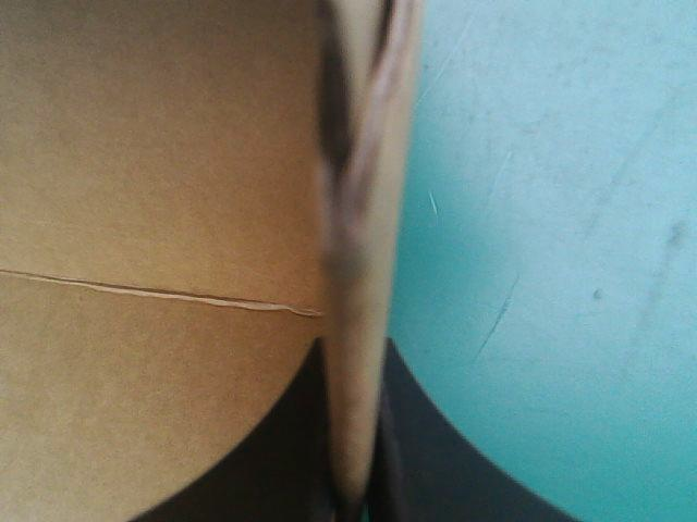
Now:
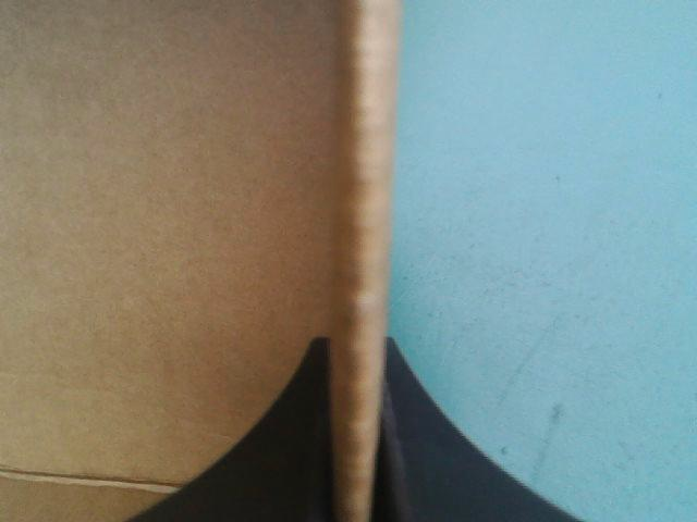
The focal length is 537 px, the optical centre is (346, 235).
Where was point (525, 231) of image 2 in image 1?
out of view
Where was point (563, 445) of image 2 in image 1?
[687, 276]
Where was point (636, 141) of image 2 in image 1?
out of view
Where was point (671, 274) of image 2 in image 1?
out of view
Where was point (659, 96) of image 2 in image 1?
out of view
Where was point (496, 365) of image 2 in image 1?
[580, 178]
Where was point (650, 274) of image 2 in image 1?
out of view
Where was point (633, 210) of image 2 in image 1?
out of view
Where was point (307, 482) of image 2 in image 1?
on the gripper
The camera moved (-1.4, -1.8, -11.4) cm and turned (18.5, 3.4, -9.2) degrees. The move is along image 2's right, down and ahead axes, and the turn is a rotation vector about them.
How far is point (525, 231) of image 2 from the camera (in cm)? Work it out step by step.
Match in image 1: out of view, so can't triangulate
Estimated depth ≈ 34.5 cm
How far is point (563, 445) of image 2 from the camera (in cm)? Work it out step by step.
Match in image 1: (687, 276)
Lens distortion: small
Corrected for the turn = (687, 276) rotated by (-18.5, -3.4, 9.2) degrees = (648, 513)
Shift in x = 648 - 563 = 85 px
Pixels from centre = 648 - 346 = 302 px
Depth = (focal length × move right - pixels from centre × move ahead) / shift = (537 × (-1.4) - 302 × (-11.4)) / 85 = (-751.8 - (-3442.8)) / 85 = 2691 / 85 = 31.7 cm
